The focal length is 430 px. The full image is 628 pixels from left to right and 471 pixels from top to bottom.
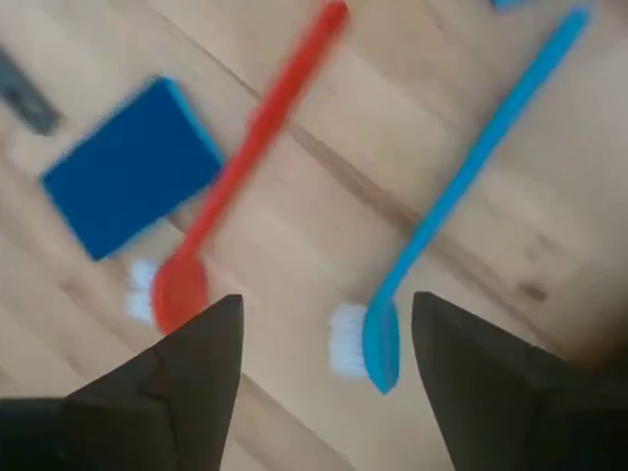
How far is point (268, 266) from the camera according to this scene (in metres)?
0.246

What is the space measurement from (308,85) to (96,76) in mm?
127

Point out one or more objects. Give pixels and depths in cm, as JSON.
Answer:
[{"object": "blue brush", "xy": [466, 177], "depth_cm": 20.3}, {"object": "red brush", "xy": [242, 165], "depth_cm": 22.7}]

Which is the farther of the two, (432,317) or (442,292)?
(442,292)

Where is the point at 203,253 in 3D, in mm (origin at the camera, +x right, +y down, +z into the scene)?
(-66, 10, 248)

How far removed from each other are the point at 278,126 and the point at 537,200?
5.32 inches

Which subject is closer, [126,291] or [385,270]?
[385,270]

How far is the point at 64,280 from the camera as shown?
0.276 meters

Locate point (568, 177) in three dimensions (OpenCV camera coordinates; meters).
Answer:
(0.121, -0.028, 0.208)

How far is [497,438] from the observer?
0.236 ft

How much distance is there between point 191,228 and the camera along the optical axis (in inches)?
9.23

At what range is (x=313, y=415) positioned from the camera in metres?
0.261

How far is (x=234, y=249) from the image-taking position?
248 millimetres

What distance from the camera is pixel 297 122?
0.740 ft

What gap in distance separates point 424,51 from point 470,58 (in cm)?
2.1

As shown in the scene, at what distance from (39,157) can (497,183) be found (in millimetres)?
271

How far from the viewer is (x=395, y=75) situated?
212mm

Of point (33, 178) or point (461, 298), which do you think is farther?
point (33, 178)
